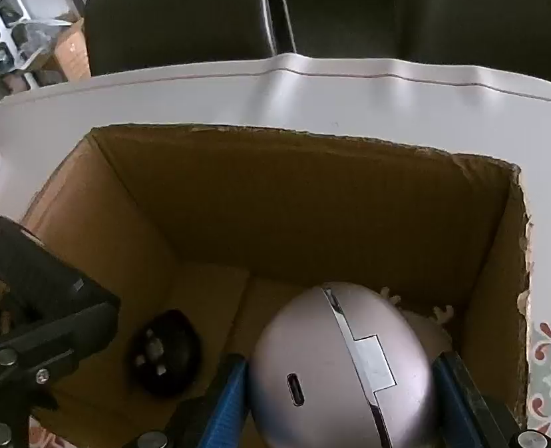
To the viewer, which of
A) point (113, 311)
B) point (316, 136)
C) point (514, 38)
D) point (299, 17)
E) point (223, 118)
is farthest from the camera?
point (299, 17)

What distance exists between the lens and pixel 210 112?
1.498 feet

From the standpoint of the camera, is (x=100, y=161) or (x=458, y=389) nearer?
(x=458, y=389)

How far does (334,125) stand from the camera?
1.301 ft

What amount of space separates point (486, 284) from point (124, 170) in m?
0.22

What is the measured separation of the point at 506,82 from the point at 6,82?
2.02m

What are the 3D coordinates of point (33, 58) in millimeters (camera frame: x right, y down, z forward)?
(-1070, -722, 1452)

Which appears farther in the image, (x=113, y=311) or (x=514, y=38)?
(x=514, y=38)

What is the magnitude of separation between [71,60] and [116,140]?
1708 mm

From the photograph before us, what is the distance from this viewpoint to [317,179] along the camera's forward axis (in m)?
0.19

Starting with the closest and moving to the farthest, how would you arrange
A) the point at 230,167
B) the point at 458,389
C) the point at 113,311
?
the point at 458,389, the point at 113,311, the point at 230,167

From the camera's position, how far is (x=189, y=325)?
0.27 meters

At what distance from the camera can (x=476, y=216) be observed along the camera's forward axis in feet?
0.55

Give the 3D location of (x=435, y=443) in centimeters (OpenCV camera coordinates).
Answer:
(4.1, 5.8, 9.1)

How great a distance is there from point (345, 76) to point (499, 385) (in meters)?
0.39

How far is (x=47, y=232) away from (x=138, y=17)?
49.7 centimetres

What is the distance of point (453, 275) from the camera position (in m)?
0.21

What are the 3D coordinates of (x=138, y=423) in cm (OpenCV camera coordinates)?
(-10.5, 14.1, 26.3)

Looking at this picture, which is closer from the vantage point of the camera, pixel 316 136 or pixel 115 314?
pixel 115 314

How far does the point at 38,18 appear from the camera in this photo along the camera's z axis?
1516 mm

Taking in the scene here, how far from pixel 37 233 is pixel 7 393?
13.6 cm

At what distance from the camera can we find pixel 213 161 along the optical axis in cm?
20.4

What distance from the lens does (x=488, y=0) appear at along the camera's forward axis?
476mm
